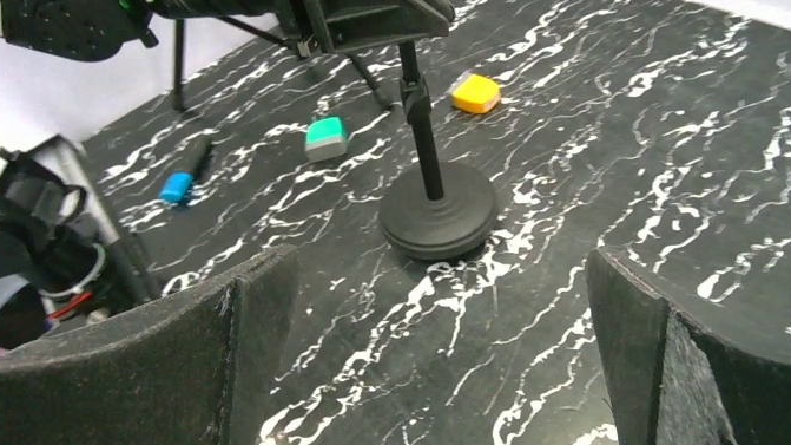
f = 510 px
**Question:** An instruction says 'move ___ from the orange block seen at (x=476, y=92) to reach the green block seen at (x=325, y=138)' in the camera's view. Which word would make it wrong, left or right?
**Answer:** right

**Question:** In this frame rotated by 180 degrees, is the green block seen at (x=325, y=138) to the right or left of the orange block seen at (x=476, y=92)?
**Answer:** right

